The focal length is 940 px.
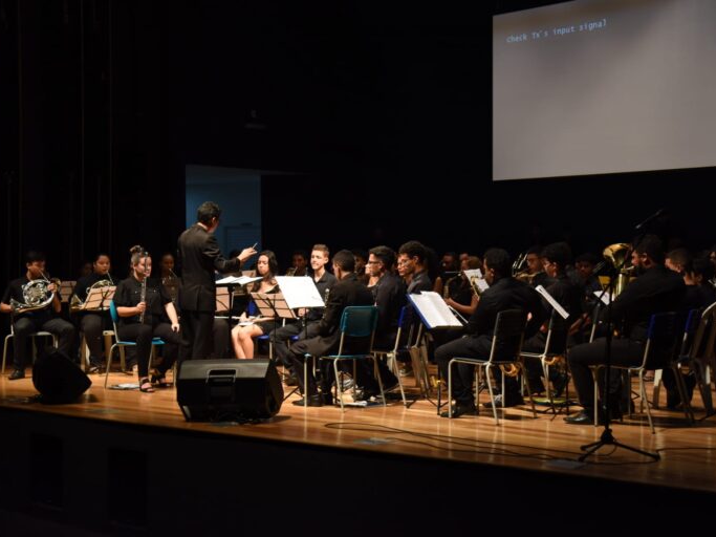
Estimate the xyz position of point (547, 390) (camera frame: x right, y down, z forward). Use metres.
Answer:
(1.40, 0.90, 6.90)

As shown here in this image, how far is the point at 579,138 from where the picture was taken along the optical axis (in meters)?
9.18

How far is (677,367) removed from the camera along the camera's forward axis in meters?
6.16

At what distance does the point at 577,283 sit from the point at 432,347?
3191 millimetres

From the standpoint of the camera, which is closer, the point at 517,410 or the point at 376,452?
the point at 376,452

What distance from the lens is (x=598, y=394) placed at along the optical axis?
20.3 ft

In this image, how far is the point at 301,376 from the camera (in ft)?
24.2

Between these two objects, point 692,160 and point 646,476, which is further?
point 692,160

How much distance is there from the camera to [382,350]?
7.28m

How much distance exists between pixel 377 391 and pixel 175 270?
5303mm

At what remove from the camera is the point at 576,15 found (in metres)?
9.12

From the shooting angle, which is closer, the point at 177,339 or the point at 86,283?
the point at 177,339

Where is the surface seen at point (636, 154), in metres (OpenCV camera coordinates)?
(2.64, -1.08, 8.83)

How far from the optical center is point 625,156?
8898mm

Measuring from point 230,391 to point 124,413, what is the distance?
3.15 feet

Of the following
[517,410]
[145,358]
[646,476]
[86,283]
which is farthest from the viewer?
[86,283]

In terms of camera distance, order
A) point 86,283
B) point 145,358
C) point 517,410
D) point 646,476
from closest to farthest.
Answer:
point 646,476 → point 517,410 → point 145,358 → point 86,283

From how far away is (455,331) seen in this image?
7.71 meters

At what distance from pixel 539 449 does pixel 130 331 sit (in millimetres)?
4451

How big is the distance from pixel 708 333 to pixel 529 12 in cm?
429

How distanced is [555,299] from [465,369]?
2.99ft

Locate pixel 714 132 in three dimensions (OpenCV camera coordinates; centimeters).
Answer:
(317, -121, 830)

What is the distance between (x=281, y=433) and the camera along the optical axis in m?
5.67
